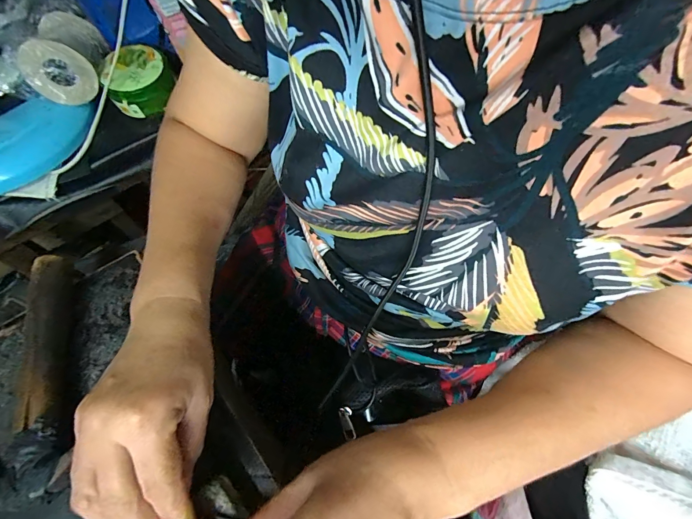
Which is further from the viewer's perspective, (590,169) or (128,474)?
(128,474)

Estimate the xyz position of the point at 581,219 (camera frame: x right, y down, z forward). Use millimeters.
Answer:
(120, -20, 168)

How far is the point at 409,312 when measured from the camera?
12.11 inches

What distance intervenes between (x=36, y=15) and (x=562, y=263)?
74.9 centimetres

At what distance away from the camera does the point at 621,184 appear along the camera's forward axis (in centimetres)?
15.0

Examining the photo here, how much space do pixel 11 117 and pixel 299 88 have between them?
0.549 m

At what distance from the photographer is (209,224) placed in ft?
0.979

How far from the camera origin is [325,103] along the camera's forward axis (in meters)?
0.204

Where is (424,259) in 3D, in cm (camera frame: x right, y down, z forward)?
(5.8, 0.0, 24.5)

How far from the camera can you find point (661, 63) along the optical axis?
117 millimetres

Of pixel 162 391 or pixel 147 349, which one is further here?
pixel 147 349

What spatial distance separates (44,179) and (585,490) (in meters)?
0.735

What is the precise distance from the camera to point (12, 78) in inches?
18.59

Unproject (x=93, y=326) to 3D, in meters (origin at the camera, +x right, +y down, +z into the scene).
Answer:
(-0.218, 0.058, 0.301)

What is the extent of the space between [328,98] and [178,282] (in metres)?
0.166

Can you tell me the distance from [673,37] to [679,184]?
0.062 m

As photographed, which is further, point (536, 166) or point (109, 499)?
point (109, 499)

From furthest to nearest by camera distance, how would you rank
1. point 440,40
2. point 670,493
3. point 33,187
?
point 33,187 → point 670,493 → point 440,40

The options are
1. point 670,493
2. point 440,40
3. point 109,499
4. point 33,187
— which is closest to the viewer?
point 440,40

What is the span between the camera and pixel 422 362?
357 millimetres

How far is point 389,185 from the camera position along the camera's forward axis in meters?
0.210

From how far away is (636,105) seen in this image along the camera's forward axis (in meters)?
0.128

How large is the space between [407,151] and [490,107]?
0.164 feet
